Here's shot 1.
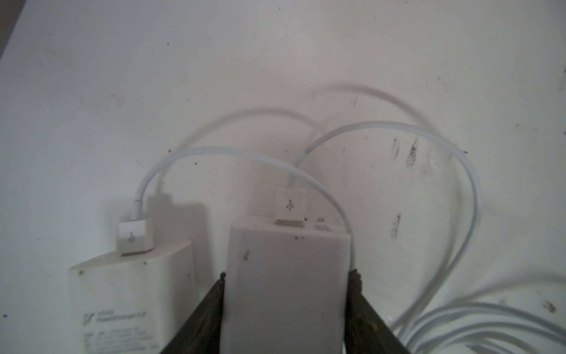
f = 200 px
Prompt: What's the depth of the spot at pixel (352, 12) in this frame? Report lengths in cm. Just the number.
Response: 11.2

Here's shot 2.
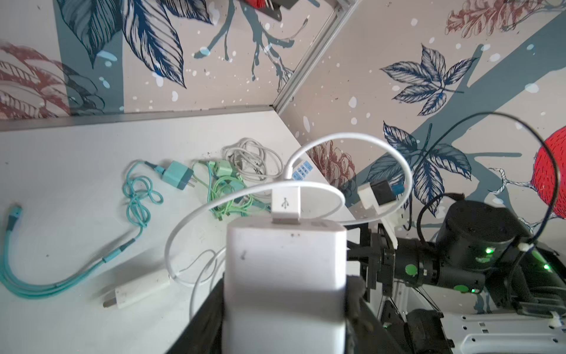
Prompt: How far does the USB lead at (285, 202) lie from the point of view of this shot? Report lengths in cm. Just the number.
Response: 8.9

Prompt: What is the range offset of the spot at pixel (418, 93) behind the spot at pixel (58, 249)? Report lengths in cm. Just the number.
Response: 32.0

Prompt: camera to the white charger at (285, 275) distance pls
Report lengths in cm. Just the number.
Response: 7.6

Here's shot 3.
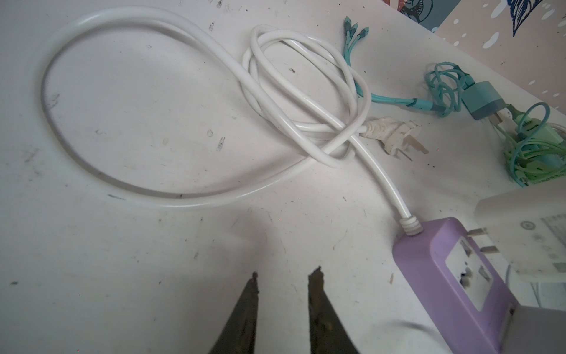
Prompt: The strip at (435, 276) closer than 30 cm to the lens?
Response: yes

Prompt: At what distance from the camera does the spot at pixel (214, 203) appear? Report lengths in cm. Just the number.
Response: 12.5

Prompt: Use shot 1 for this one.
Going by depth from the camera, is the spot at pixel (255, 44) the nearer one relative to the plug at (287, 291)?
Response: no

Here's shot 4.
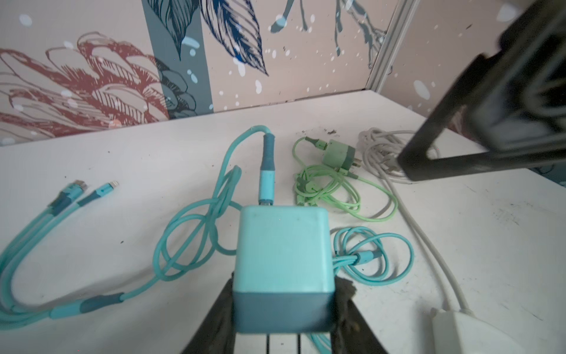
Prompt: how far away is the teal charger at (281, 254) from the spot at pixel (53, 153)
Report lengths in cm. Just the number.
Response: 34.5

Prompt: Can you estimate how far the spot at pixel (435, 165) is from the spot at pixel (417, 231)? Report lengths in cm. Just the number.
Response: 18.9

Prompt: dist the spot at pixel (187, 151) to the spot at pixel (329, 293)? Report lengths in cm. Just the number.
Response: 28.1

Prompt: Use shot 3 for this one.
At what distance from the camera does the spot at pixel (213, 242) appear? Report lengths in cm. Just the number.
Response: 11.9

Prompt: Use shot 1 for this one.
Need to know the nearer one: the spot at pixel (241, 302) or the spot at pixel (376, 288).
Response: spot at pixel (241, 302)

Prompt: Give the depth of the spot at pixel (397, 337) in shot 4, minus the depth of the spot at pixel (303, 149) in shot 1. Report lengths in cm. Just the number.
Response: 6.0

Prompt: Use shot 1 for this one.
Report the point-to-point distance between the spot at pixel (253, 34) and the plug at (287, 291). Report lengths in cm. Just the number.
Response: 12.3

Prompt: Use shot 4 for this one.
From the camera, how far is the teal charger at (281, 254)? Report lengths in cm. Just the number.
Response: 8.0

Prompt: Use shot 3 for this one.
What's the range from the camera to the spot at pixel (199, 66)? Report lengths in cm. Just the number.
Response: 16.3

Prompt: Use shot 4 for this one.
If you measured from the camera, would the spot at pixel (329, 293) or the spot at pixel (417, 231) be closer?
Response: spot at pixel (329, 293)

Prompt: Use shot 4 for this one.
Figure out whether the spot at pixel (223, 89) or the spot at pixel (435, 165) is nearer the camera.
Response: spot at pixel (435, 165)

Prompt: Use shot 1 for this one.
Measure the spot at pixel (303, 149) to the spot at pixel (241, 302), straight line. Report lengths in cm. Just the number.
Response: 7.2

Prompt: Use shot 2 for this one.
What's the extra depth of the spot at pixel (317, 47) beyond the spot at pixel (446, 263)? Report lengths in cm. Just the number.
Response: 46.0

